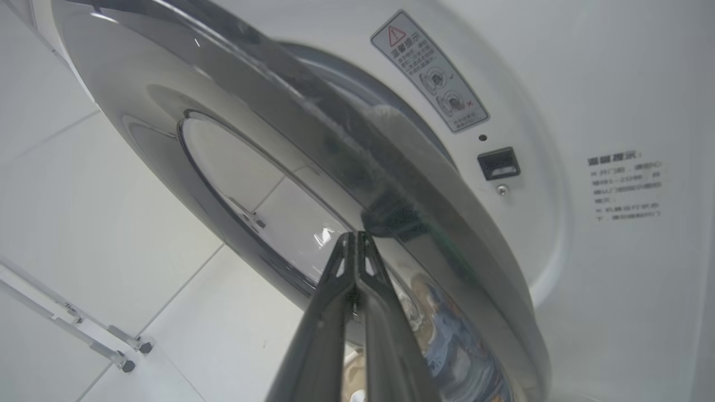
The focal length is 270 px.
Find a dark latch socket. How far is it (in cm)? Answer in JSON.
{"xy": [498, 164], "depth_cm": 17.5}
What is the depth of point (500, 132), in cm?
15.9
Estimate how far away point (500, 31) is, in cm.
12.7
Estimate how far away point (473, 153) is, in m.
0.183
